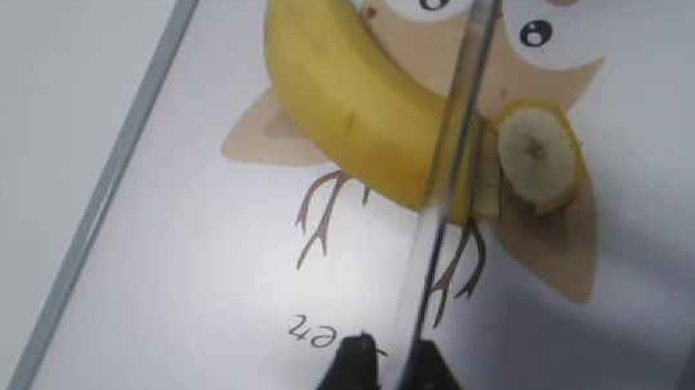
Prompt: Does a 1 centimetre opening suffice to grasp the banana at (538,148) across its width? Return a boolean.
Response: False

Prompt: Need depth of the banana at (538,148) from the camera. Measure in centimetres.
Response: 20.4 centimetres

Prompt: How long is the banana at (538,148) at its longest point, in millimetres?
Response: 37 millimetres

